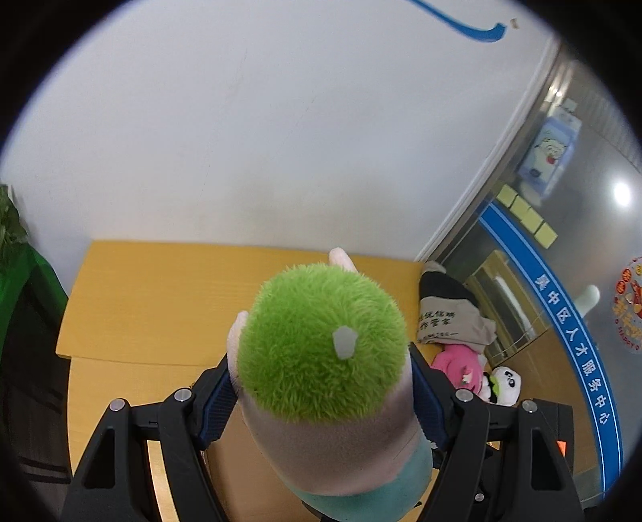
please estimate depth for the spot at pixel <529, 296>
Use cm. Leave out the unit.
66.8
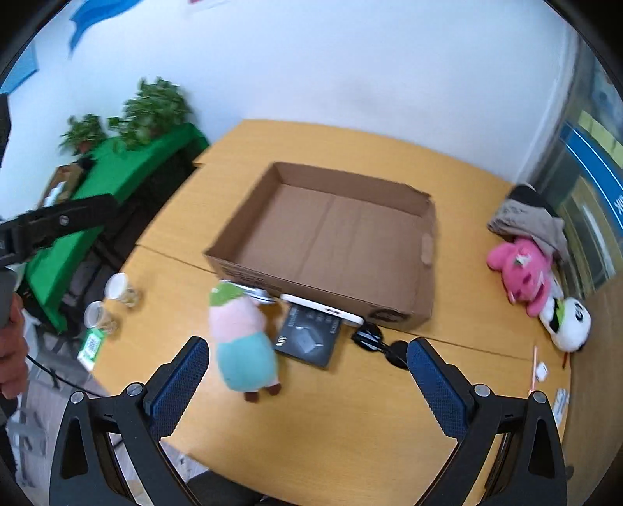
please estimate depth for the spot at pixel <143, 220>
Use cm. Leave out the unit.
110.3
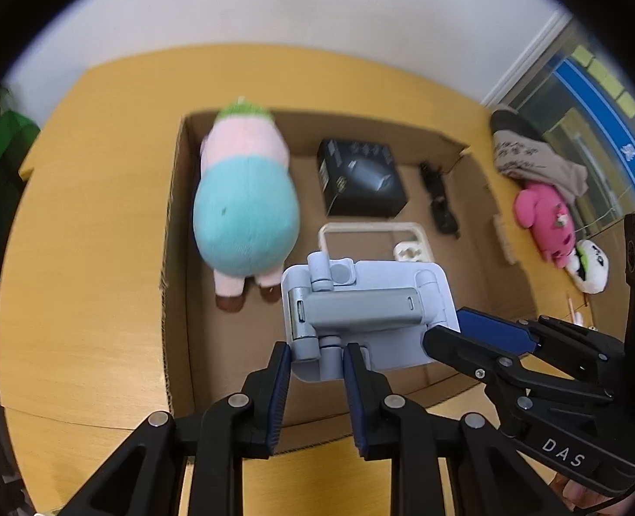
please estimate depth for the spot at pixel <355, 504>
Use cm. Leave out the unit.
19.7
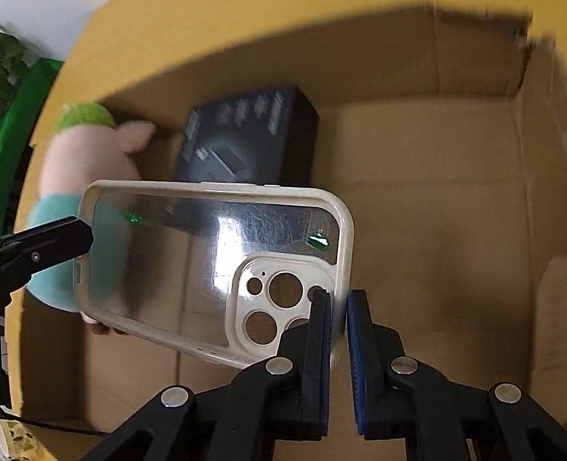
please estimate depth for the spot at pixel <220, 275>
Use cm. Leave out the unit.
13.8
